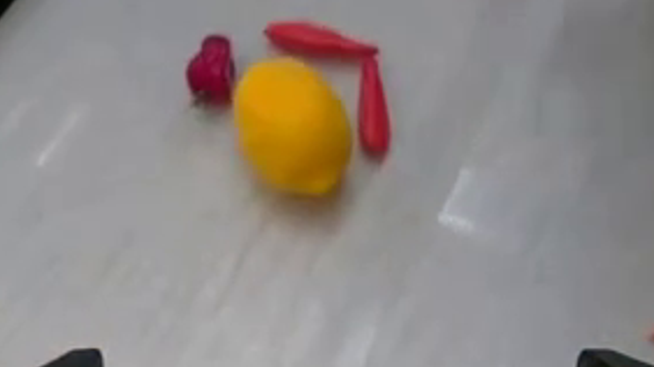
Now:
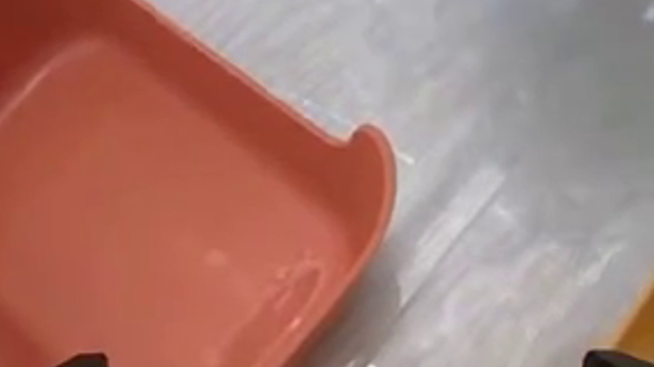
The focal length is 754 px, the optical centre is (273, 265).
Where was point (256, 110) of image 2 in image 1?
out of view
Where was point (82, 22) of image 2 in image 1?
out of view
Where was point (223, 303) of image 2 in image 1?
out of view
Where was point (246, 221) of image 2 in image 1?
out of view
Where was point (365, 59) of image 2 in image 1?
out of view
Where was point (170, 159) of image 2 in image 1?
out of view
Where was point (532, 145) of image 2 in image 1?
out of view
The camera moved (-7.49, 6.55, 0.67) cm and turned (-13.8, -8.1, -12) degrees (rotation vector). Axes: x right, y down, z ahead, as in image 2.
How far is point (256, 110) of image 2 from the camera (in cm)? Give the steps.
Same point in image 1: out of view, so can't triangulate
Depth by eye ≈ 28.3 cm
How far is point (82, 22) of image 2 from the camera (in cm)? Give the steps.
Same point in image 1: out of view, so can't triangulate
Depth by eye ≈ 33.2 cm
